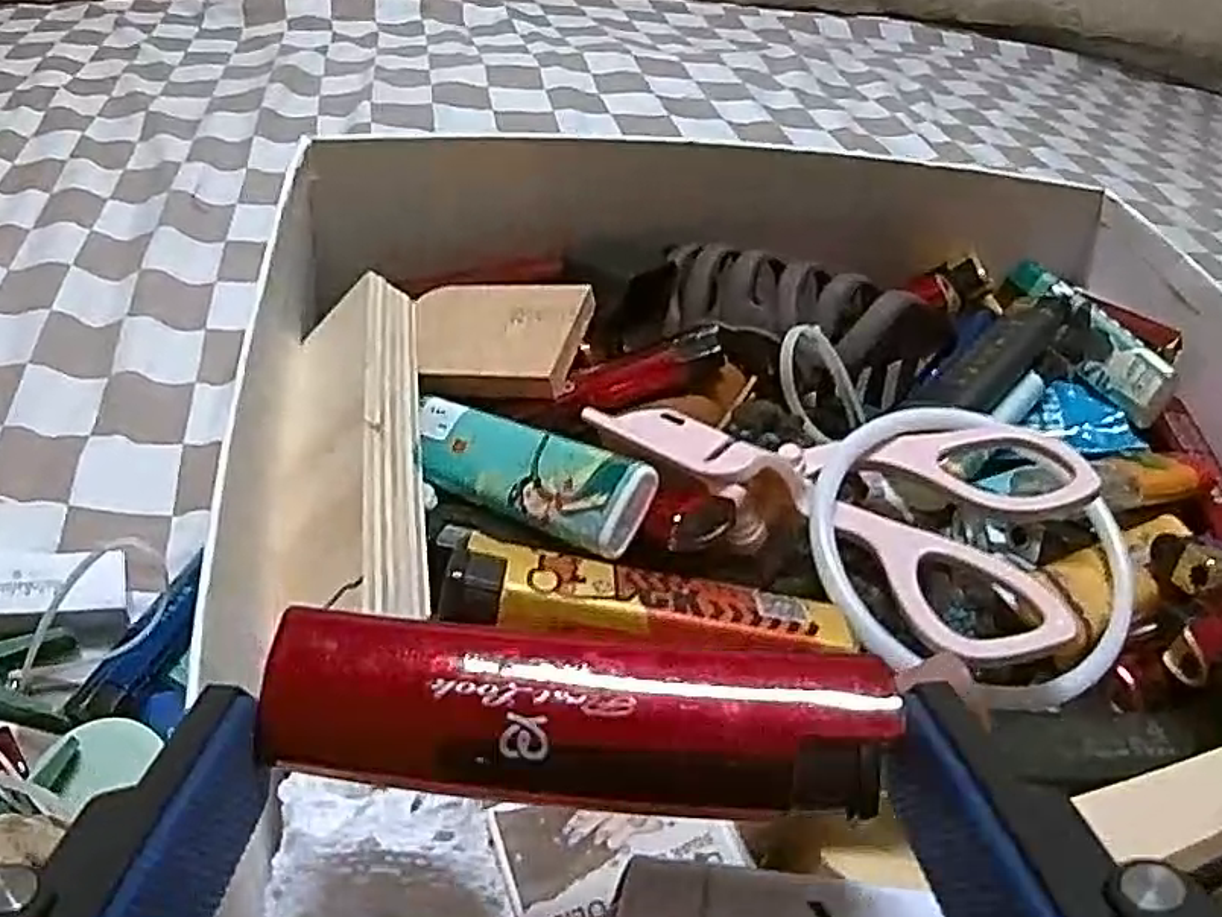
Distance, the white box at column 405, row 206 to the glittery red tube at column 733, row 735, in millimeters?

222

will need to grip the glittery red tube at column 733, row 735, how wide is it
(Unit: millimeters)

21

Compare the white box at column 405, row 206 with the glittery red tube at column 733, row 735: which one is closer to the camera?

glittery red tube

